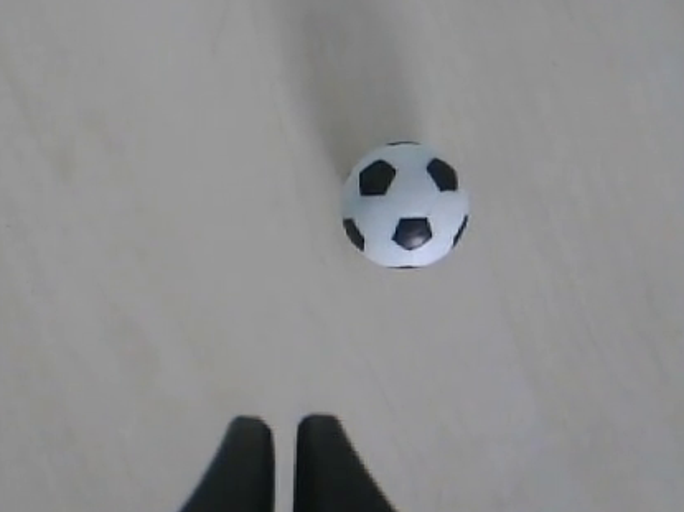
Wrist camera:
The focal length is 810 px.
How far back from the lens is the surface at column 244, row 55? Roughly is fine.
24 cm
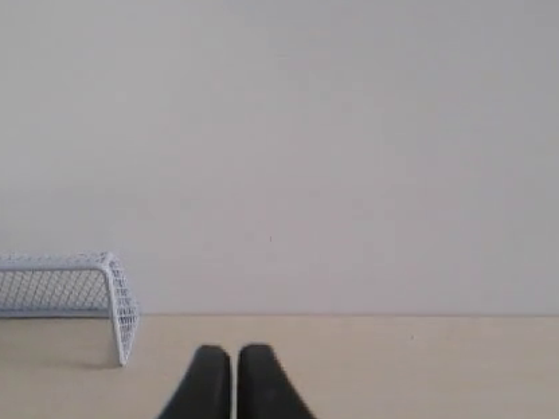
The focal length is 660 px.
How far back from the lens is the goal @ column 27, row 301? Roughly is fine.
74 cm
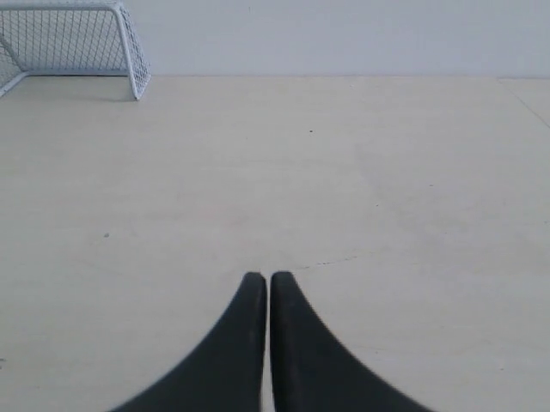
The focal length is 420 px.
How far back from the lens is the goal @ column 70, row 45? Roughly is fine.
62 cm
